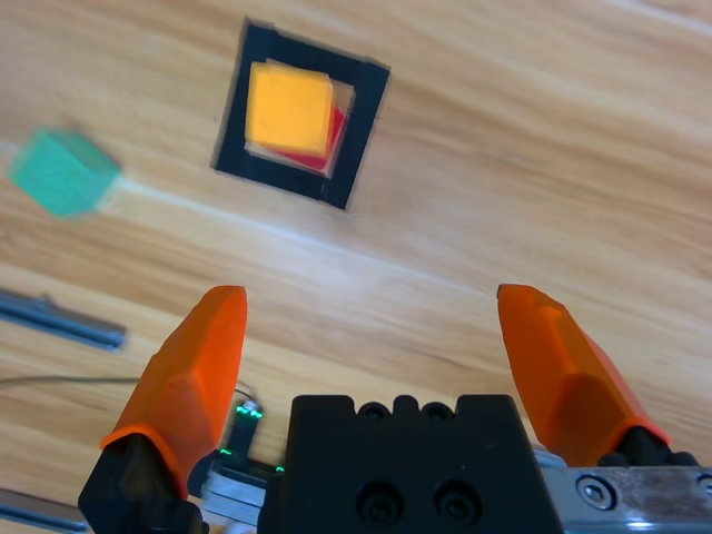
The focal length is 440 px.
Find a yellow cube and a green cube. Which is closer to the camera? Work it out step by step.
Yellow cube: at (290, 100), depth ~ 22.8 cm
Green cube: at (60, 169), depth ~ 27.6 cm
Comparison: 22.8 < 27.6
Answer: yellow cube
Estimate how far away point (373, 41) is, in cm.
29.3
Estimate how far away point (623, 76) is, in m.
0.30
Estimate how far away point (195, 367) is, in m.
0.10
